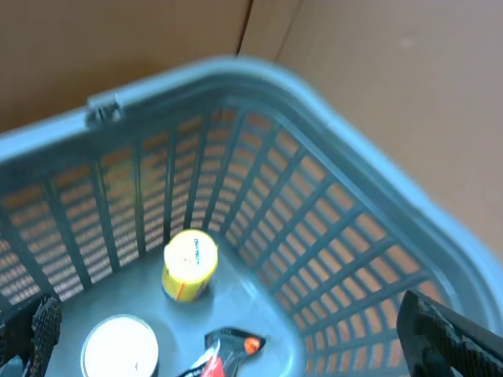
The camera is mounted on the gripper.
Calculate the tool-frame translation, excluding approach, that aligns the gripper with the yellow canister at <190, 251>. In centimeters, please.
Left 4.1 cm, down 14.9 cm.

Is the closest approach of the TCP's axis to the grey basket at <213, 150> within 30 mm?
No.

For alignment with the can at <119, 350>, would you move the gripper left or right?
Left.

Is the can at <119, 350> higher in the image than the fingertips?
No.

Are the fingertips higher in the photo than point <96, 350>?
Yes.

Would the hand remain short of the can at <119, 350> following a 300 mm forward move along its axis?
No.

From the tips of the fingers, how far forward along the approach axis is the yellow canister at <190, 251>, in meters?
0.228 m.

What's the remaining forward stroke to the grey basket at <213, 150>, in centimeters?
26.3 cm.

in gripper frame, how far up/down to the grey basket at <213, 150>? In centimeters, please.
Down 4.6 cm.

